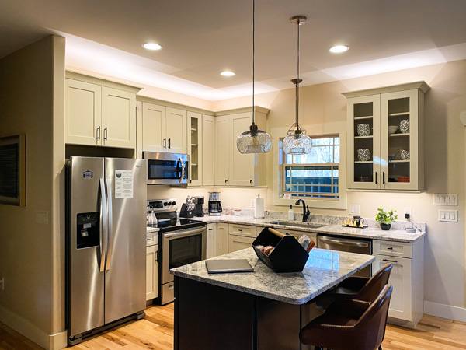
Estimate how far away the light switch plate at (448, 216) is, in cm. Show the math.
Edge pixels: (438, 215), (458, 216)
True span ≈ 19.9 cm
Span in pixels = √((458 - 438)² + (216 - 215)²) = 20 px
Focal length ≈ 360 px
Depth = focal length × true span / span in pixels = 360 × 19.9 / 20 = 358.2 cm
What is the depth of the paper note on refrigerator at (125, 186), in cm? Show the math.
Edge pixels: (124, 170), (124, 198)
True span ≈ 28.0 cm
Span in pixels = 198 - 170 = 28 px
Depth = focal length × true span / span in pixels = 360 × 28.0 / 28 = 360.0 cm
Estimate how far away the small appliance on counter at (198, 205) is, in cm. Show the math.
Edge pixels: (199, 196), (199, 217)
True span ≈ 29.3 cm
Span in pixels = 217 - 196 = 21 px
Depth = focal length × true span / span in pixels = 360 × 29.3 / 21 = 502.3 cm
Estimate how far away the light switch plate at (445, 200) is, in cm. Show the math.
Edge pixels: (433, 199), (457, 199)
True span ≈ 25.2 cm
Span in pixels = 457 - 433 = 24 px
Depth = focal length × true span / span in pixels = 360 × 25.2 / 24 = 378.0 cm
